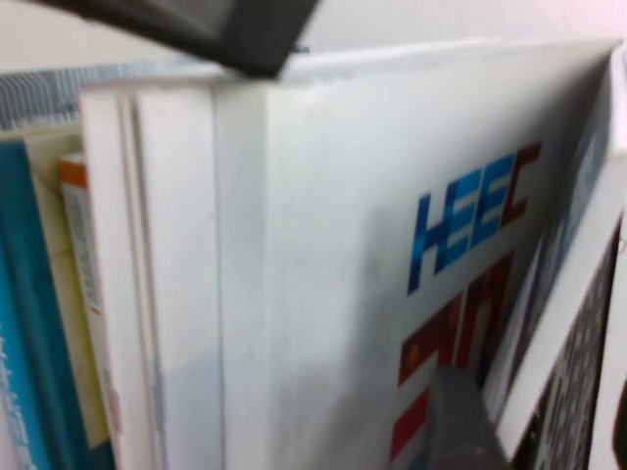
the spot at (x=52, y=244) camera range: 196 millimeters
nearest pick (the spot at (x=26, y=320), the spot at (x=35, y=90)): The spot at (x=26, y=320)
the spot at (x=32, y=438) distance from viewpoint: 210 millimeters
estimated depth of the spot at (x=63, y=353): 207 millimeters
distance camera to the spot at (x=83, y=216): 189 millimeters
